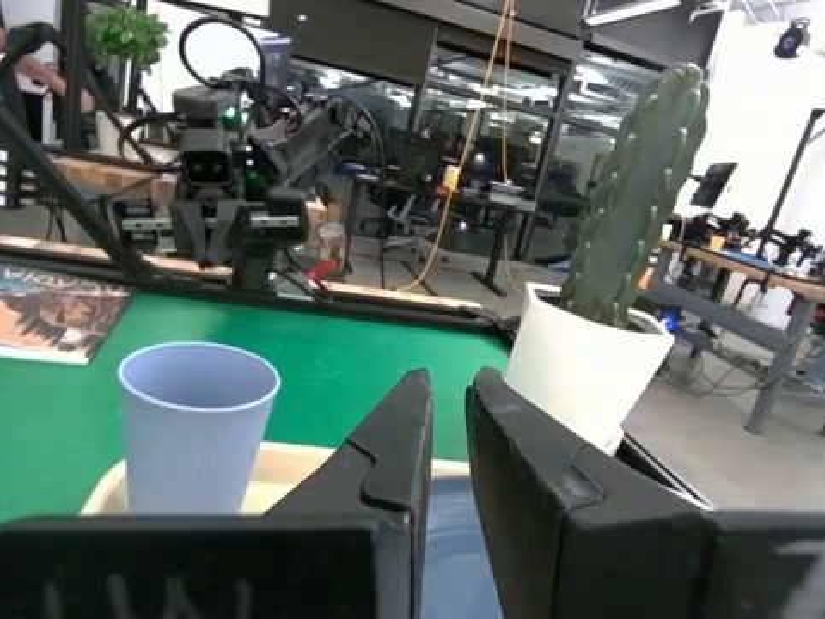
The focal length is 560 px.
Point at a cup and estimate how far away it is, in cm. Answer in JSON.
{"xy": [198, 387], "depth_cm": 34.2}
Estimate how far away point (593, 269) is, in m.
0.51
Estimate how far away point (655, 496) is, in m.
0.06
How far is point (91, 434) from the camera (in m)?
0.43
